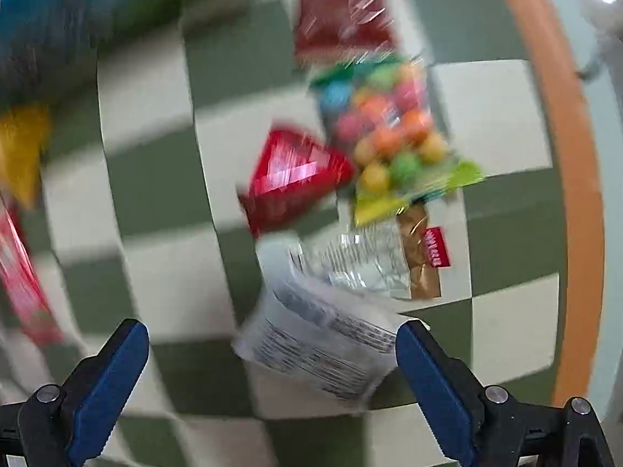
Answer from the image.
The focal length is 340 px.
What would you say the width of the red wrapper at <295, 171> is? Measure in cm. 6.1 centimetres
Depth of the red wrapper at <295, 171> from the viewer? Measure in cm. 18.9 centimetres
